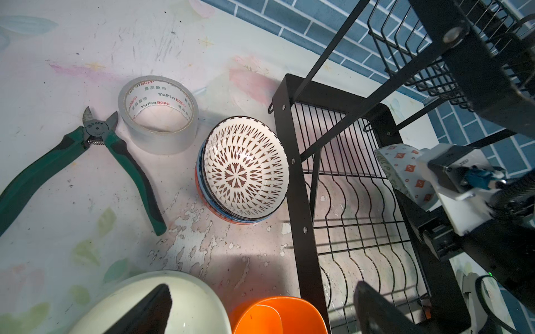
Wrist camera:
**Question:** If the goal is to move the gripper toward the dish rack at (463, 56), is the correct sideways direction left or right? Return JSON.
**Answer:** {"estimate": "right"}

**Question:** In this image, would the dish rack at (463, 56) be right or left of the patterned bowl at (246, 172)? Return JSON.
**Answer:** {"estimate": "right"}

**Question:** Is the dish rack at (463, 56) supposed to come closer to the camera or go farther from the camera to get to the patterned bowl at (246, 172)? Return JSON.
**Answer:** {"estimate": "farther"}

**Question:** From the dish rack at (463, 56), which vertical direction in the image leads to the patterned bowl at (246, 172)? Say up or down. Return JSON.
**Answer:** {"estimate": "down"}

